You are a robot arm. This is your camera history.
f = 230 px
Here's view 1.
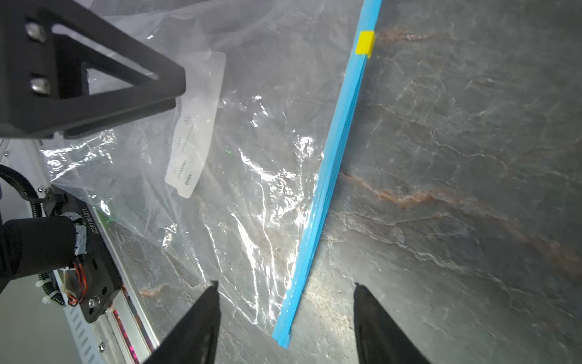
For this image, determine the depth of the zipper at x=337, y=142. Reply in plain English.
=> From the viewpoint of this photo, the zipper at x=337, y=142 is 15.6 cm away.
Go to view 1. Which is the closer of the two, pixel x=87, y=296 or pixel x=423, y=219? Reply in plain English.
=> Of the two, pixel x=87, y=296 and pixel x=423, y=219, the one nearest the camera is pixel x=423, y=219.
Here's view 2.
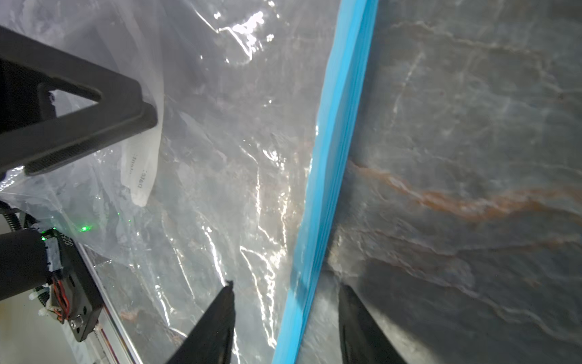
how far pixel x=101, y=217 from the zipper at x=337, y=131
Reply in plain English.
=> Pixel x=101, y=217 and the zipper at x=337, y=131 are 23.8 cm apart.
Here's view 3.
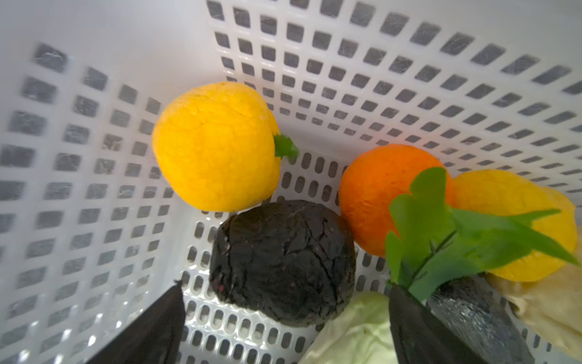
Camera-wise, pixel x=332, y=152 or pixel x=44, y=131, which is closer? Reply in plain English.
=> Of pixel x=332, y=152 and pixel x=44, y=131, the one in front from the camera's view is pixel x=44, y=131.
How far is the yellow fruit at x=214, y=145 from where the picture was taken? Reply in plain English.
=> In camera coordinates, the yellow fruit at x=214, y=145 has a depth of 9.4 cm.
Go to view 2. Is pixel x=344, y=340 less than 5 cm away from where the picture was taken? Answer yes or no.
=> no
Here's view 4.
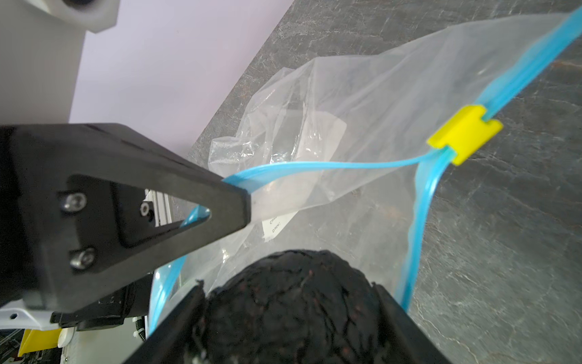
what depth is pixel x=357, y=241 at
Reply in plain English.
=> The range from the camera to pixel x=357, y=241 is 24.6 cm.
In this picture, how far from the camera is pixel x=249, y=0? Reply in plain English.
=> From the viewpoint of this photo, pixel x=249, y=0 is 46.7 cm away.
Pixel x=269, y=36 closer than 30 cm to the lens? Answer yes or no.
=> no
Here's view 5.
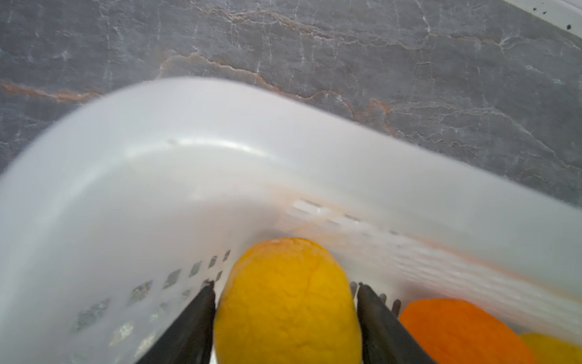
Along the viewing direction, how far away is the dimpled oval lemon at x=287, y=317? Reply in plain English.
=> Looking through the camera, the dimpled oval lemon at x=287, y=317 is about 7.7 cm away.
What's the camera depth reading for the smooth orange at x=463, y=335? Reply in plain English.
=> From the viewpoint of this photo, the smooth orange at x=463, y=335 is 10.7 cm away.
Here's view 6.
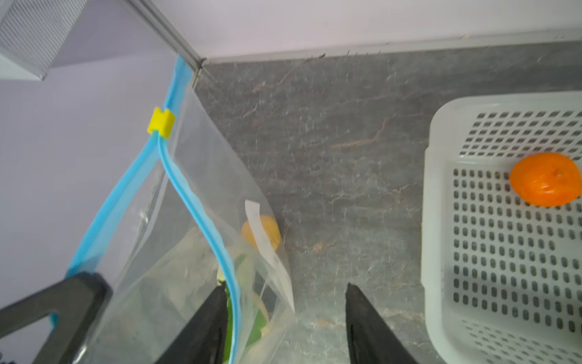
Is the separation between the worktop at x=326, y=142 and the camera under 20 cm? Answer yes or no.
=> no
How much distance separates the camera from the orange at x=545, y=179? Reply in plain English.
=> By my estimate, the orange at x=545, y=179 is 27.4 cm from the camera.
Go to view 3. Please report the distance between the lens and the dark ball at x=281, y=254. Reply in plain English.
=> Looking through the camera, the dark ball at x=281, y=254 is about 10.2 cm away.
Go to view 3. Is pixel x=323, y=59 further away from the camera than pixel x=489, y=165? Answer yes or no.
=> no
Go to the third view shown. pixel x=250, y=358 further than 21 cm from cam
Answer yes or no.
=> no
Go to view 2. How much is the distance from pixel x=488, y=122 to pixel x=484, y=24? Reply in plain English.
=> The real-world distance between pixel x=488, y=122 and pixel x=484, y=24 is approximately 3.0 cm.
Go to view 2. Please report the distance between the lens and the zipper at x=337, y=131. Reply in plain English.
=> The picture puts the zipper at x=337, y=131 at a depth of 10.1 cm.
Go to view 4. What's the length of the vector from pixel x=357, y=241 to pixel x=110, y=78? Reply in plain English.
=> From pixel x=357, y=241 to pixel x=110, y=78 it is 55.1 cm.
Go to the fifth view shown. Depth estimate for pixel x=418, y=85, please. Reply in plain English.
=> The range from the camera to pixel x=418, y=85 is 15.3 cm.
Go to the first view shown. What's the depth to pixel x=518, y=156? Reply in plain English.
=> The depth of pixel x=518, y=156 is 13.8 cm.
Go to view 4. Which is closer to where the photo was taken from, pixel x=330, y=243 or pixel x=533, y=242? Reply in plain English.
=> Between pixel x=330, y=243 and pixel x=533, y=242, the one more in the foreground is pixel x=533, y=242.
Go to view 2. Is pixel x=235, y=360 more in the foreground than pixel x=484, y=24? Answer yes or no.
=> no
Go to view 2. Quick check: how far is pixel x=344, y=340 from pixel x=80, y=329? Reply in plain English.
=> Taking depth into account, pixel x=344, y=340 and pixel x=80, y=329 are 30.7 cm apart.
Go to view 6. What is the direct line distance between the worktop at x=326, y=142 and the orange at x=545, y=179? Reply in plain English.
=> Straight-line distance, the worktop at x=326, y=142 to the orange at x=545, y=179: 28.7 cm.
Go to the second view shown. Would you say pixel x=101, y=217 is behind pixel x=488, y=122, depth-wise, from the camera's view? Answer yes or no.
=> yes
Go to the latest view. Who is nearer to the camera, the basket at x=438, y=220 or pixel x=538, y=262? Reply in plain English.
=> Checking the basket at x=438, y=220 against pixel x=538, y=262, the one with less depth is the basket at x=438, y=220.
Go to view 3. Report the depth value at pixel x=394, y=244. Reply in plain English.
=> Along the camera's viewing axis, pixel x=394, y=244 is 10.9 cm out.
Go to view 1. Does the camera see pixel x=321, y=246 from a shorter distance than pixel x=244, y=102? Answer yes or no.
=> yes
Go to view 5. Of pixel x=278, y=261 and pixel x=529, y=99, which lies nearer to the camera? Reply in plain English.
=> Comparing how far pixel x=278, y=261 and pixel x=529, y=99 are from the camera, the nearer is pixel x=278, y=261.
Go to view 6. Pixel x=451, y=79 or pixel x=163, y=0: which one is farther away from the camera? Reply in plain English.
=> Out of pixel x=451, y=79 and pixel x=163, y=0, the one further from the camera is pixel x=163, y=0.
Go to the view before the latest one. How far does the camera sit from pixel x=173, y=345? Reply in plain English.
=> Seen from the camera, pixel x=173, y=345 lies at a depth of 6.5 cm.
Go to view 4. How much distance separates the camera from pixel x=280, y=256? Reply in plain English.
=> The distance from the camera to pixel x=280, y=256 is 8.5 cm.
